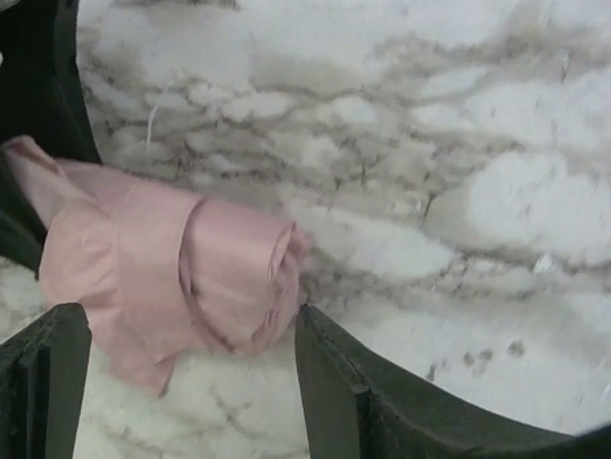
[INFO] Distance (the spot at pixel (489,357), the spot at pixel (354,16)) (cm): 16.9
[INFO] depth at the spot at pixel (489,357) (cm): 25.3
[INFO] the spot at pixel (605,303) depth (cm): 25.2
